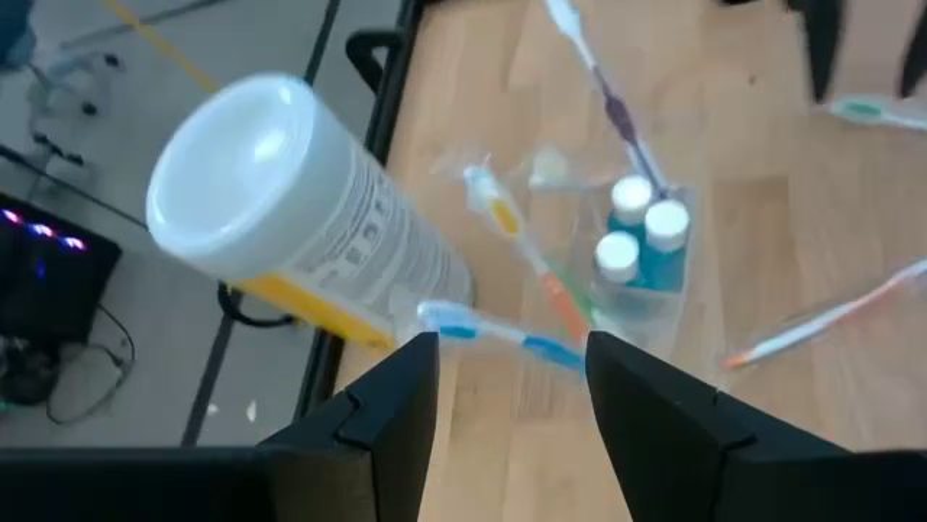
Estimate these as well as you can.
### Does a tool sliding straight from the white cylinder at pixel 281,210 to the white cap at pixel 668,215 move toward the image's left edge?
no

### Suppose the photo fades out column by column, beginning on the right. Is the white cylinder at pixel 281,210 gone before the middle of the picture?
no

